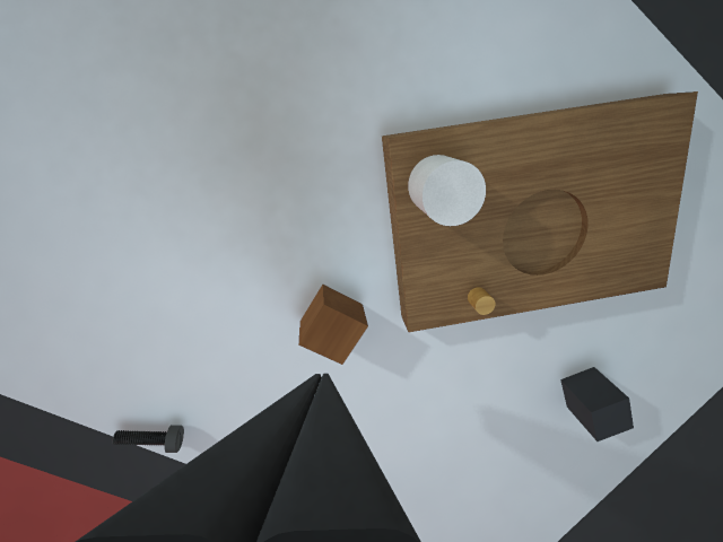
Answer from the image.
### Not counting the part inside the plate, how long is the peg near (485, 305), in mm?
11

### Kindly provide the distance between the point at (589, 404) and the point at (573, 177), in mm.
137

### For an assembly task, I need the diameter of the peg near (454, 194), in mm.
27

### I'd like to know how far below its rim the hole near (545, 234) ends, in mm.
5

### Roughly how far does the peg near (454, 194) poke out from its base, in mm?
26

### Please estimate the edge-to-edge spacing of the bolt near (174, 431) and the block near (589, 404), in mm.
241

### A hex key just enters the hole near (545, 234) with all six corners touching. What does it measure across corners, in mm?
45

